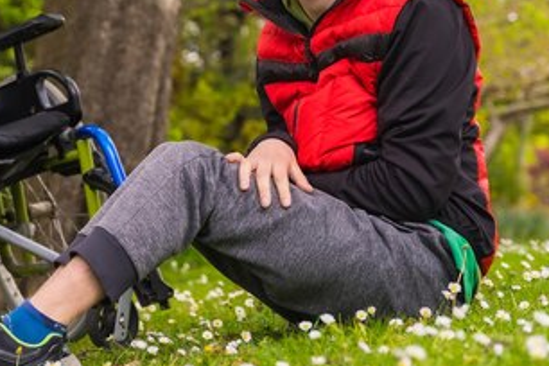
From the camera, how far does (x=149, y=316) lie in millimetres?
5408

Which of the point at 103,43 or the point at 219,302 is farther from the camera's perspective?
the point at 103,43

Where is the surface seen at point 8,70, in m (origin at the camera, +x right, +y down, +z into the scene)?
(-3.19, -1.34, 13.70)

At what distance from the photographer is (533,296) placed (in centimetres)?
398

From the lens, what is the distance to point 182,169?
3.13 meters

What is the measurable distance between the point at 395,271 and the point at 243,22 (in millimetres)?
13218

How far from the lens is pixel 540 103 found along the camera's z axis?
1799 centimetres

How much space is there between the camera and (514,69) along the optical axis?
1643 centimetres

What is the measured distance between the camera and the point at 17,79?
465 centimetres

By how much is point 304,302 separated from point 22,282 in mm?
2926

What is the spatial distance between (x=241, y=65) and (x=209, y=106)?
0.96 meters

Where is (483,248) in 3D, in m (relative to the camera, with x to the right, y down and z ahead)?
(0.65, 0.20, 3.69)

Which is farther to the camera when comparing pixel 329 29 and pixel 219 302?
pixel 219 302

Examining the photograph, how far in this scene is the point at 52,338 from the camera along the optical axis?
3.12 m

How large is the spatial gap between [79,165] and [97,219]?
4.07 feet

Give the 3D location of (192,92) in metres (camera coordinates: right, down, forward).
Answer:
(-1.13, -1.25, 16.01)

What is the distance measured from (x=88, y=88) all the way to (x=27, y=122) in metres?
2.17

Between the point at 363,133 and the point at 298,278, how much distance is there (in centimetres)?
51

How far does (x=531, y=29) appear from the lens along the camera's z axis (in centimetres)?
1586

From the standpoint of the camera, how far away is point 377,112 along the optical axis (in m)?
3.50

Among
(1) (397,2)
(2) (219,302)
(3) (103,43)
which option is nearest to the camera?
(1) (397,2)

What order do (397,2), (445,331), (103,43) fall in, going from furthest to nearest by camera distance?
(103,43), (397,2), (445,331)

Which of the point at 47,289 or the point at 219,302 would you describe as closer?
the point at 47,289
